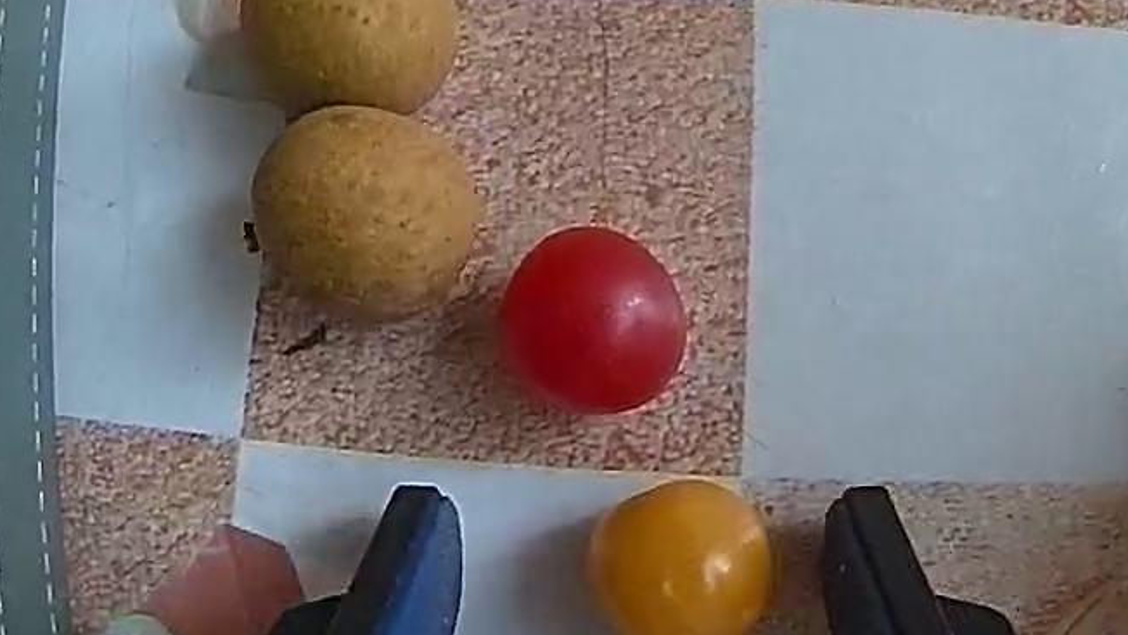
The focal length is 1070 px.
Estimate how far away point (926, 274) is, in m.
0.136
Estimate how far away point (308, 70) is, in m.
0.121
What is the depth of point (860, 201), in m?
0.139
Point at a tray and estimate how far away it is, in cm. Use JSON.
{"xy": [2, 168], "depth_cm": 12.0}
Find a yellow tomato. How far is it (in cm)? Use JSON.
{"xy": [680, 566], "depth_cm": 11.1}
